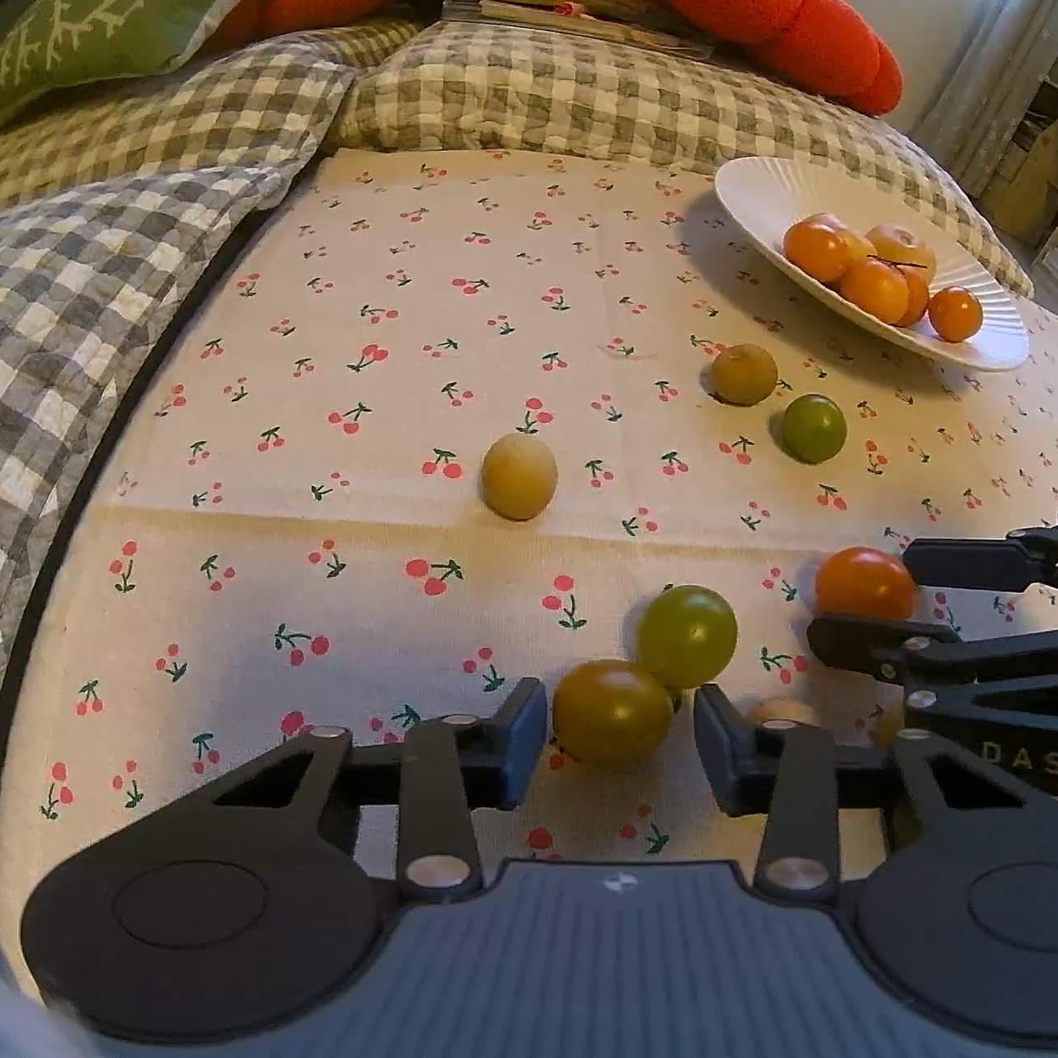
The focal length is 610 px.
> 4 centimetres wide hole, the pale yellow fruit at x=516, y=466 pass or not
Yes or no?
yes
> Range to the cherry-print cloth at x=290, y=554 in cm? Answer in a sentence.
The depth is 17.7 centimetres.
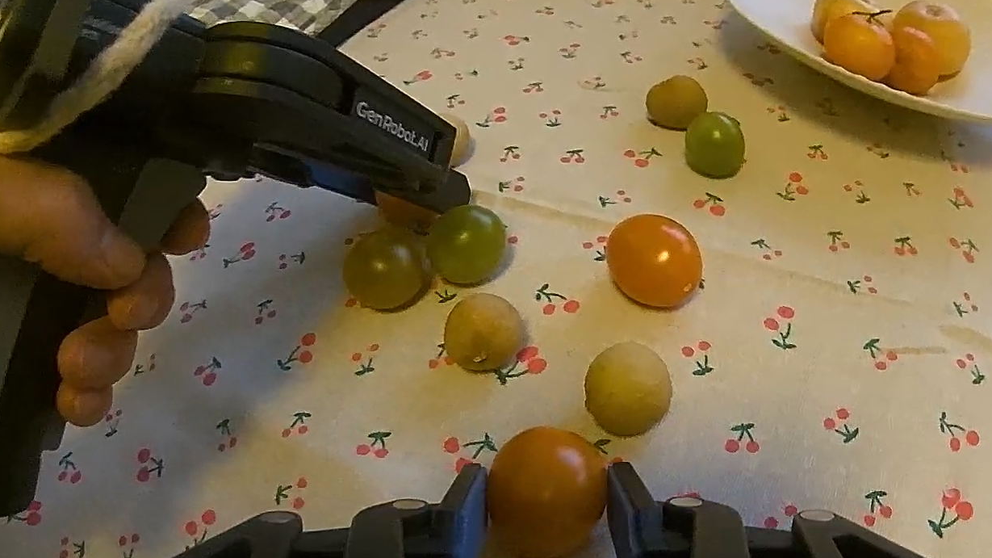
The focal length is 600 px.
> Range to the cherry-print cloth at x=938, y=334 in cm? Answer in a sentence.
The depth is 19.2 centimetres.
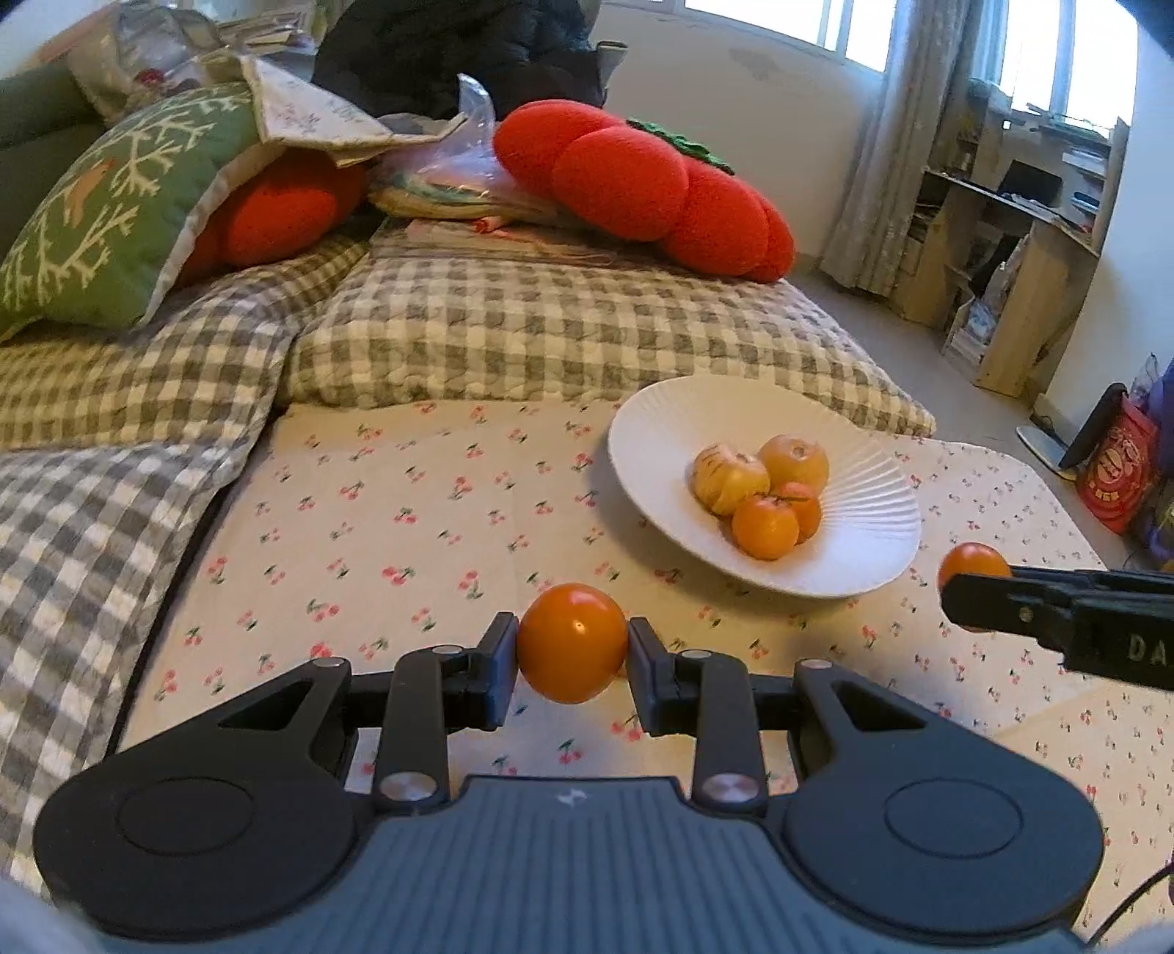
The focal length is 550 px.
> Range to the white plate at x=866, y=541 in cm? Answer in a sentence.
The depth is 30.9 centimetres.
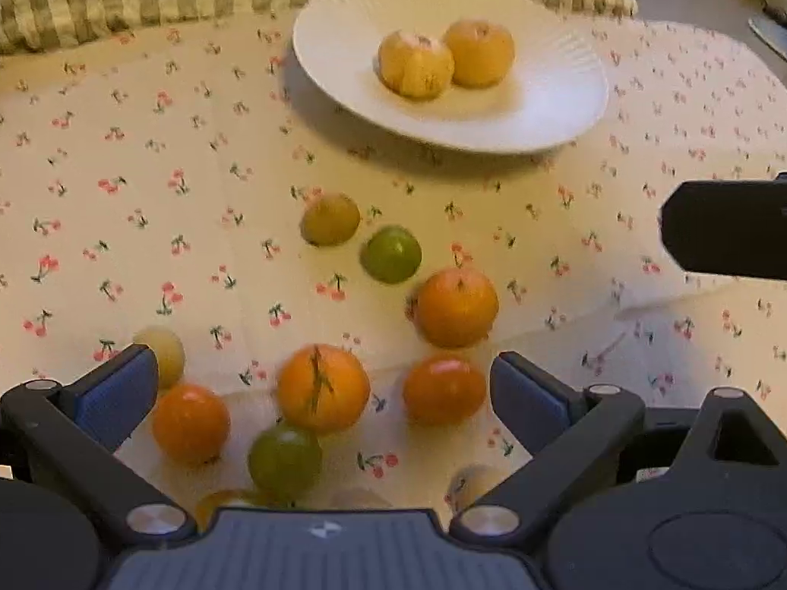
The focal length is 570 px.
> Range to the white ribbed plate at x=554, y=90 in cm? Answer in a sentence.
The depth is 35.8 centimetres.
